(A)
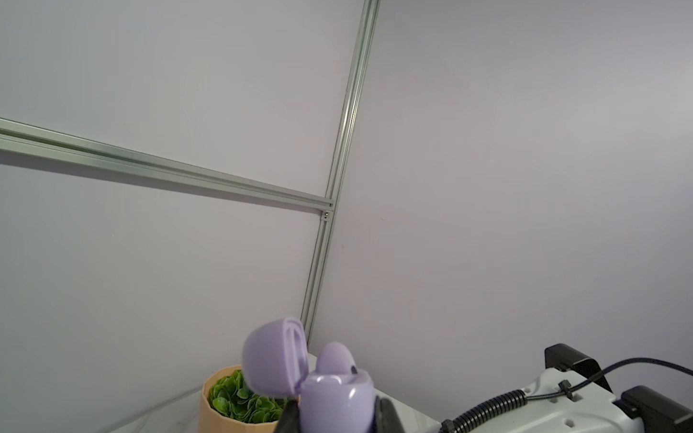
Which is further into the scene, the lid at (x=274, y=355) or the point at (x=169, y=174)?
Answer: the point at (x=169, y=174)
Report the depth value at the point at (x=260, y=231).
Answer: about 711 mm
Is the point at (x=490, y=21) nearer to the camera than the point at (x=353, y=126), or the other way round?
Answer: the point at (x=490, y=21)
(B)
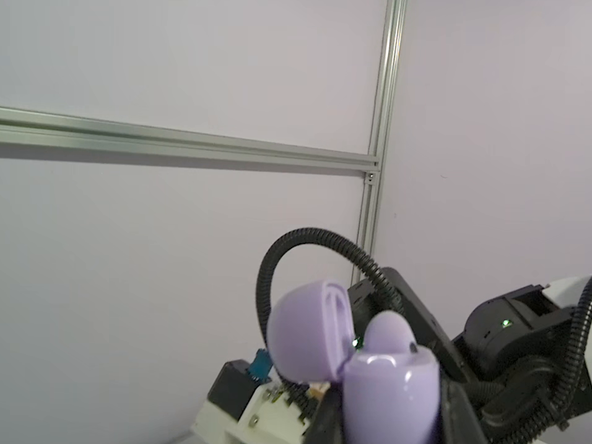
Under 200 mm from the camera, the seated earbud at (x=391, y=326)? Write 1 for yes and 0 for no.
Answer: 1
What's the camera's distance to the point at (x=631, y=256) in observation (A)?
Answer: about 631 mm
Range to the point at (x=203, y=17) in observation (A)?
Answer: about 510 mm
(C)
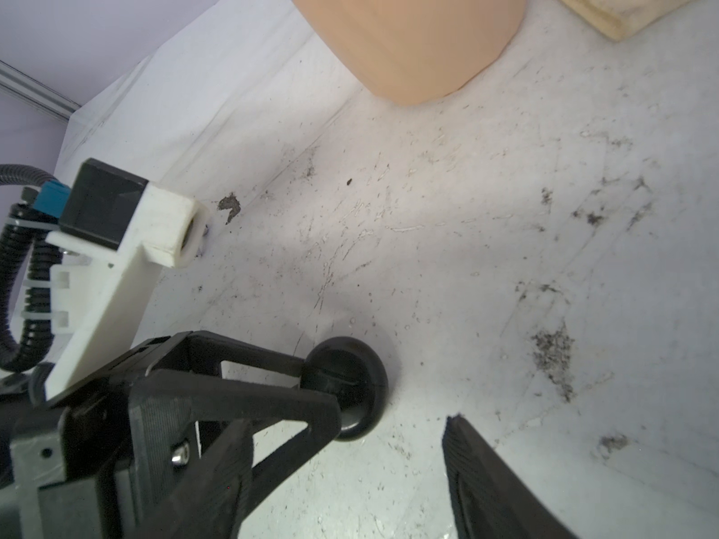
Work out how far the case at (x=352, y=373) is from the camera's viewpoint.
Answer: about 159 mm
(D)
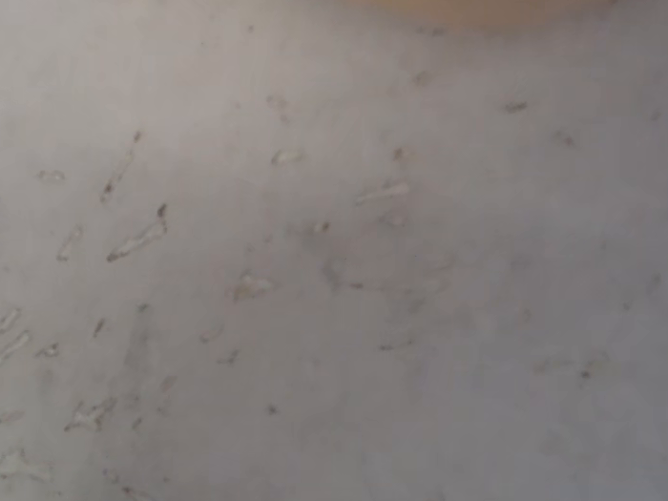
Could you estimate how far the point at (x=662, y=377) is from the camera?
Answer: about 113 mm
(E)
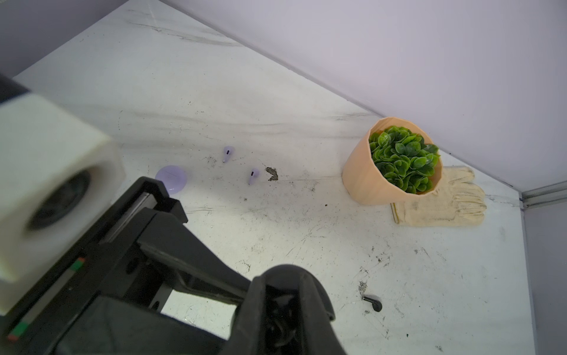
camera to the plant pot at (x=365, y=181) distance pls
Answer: about 342 mm
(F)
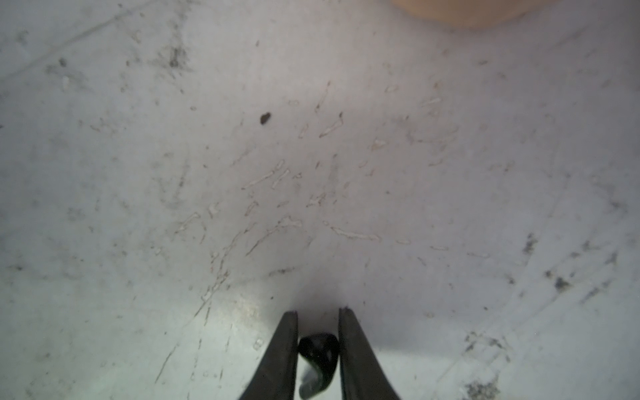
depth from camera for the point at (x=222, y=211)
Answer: about 92 mm
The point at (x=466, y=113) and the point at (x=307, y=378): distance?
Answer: about 118 mm
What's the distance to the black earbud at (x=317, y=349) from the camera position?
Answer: about 87 mm
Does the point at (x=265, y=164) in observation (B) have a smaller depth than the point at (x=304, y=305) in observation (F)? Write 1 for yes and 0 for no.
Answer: 0
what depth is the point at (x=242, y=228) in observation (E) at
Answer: about 356 mm
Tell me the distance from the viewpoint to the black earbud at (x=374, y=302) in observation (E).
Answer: about 341 mm
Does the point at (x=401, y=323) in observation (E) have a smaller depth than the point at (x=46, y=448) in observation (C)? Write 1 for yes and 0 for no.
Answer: 0
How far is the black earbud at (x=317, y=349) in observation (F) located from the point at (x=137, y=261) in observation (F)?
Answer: about 82 mm
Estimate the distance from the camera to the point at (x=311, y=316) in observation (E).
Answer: about 67 mm
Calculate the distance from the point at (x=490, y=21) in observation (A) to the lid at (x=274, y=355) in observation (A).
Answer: about 887 mm
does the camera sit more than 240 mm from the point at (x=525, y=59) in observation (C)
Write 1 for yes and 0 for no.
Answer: 0
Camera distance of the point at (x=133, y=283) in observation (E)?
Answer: about 104 mm
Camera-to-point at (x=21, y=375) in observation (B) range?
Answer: about 526 mm
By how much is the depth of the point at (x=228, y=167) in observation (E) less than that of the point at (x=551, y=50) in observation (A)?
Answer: 318 mm
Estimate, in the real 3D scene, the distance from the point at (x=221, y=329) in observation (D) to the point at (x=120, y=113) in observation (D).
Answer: about 36 mm
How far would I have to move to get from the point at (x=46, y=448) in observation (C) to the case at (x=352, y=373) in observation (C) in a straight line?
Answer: about 115 mm
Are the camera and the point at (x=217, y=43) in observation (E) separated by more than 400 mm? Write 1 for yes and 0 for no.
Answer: 1
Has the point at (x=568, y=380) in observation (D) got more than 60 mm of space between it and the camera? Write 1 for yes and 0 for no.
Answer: 1
